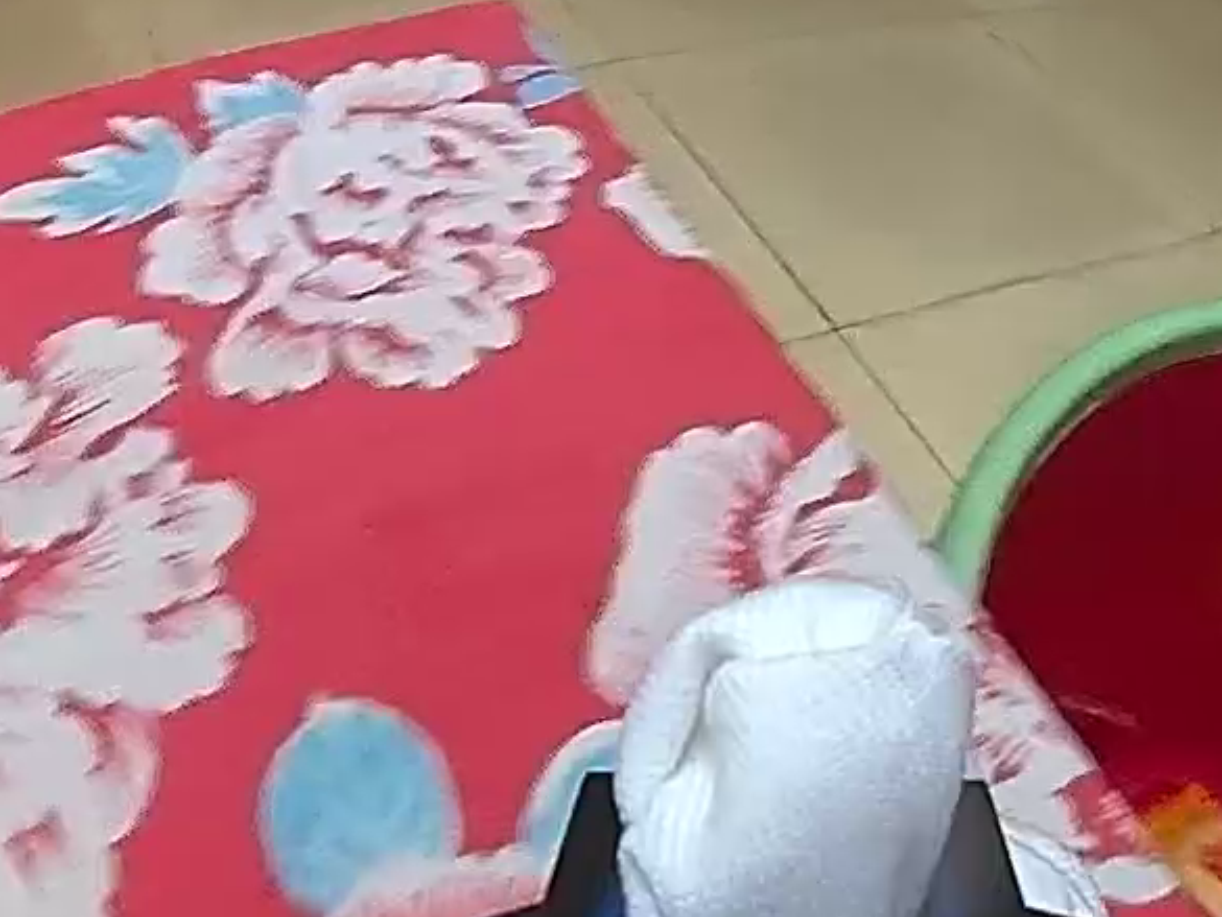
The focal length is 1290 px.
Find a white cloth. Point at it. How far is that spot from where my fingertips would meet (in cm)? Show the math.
Where the fingertips would meet: at (799, 822), depth ≈ 13.1 cm
White cloth: at (799, 730), depth ≈ 10.2 cm
Ahead = object depth - fingertip depth = 10.2 - 13.1 = -2.9 cm
Right of the fingertips ≈ 0.0 cm
Down from the fingertips ≈ -1.5 cm
Total distance = √(ahead² + right² + down²) = √((-2.9)² + 0.0² + (-1.5)²) = 3.3 cm
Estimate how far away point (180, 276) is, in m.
0.269
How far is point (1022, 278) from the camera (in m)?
1.229
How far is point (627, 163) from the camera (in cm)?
32.0
